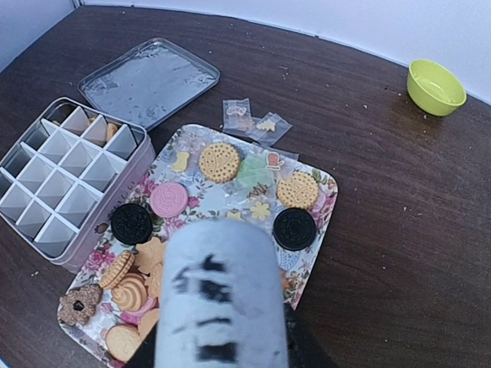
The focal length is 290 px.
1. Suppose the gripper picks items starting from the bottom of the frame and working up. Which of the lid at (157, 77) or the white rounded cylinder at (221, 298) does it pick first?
the white rounded cylinder
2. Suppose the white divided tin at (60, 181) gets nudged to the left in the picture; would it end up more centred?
no
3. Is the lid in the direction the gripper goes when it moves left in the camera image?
yes
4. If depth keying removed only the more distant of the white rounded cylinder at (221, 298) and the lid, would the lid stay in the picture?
no
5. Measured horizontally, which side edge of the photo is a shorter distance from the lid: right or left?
left
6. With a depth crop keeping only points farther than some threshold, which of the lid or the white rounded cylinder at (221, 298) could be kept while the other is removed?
the lid
